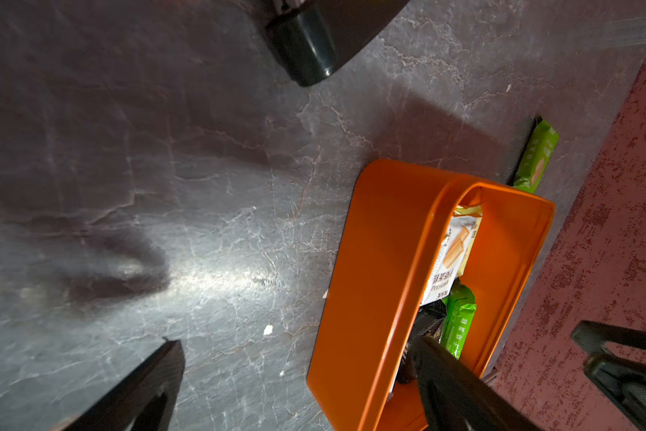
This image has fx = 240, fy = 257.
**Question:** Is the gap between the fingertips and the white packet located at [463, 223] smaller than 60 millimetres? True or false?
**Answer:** False.

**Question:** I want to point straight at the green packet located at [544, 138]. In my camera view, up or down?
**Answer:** Up.

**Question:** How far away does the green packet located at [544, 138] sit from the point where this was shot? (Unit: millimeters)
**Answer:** 269 millimetres.

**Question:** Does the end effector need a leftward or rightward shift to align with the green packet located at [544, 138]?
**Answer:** Right.

